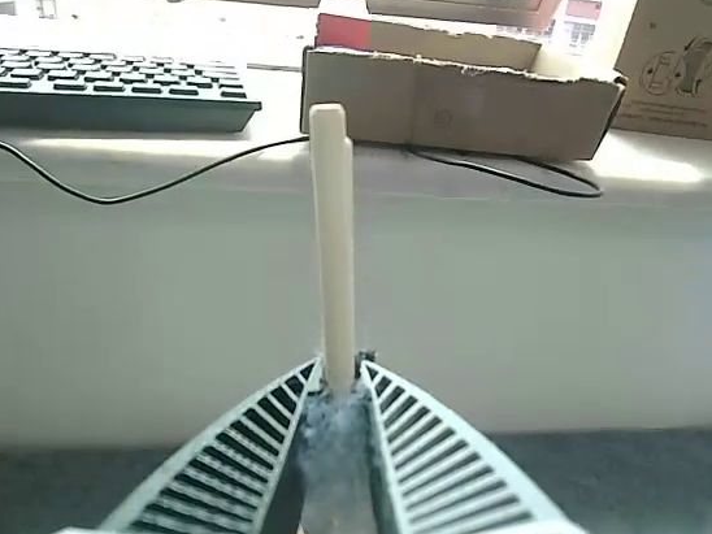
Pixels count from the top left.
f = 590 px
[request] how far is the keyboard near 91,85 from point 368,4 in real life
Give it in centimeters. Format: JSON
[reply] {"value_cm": 46.5}
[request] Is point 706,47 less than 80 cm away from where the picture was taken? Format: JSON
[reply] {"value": true}
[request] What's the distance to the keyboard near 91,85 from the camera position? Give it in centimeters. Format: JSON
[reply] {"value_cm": 34.7}
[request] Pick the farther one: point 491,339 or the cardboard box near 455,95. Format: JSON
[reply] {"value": "point 491,339"}
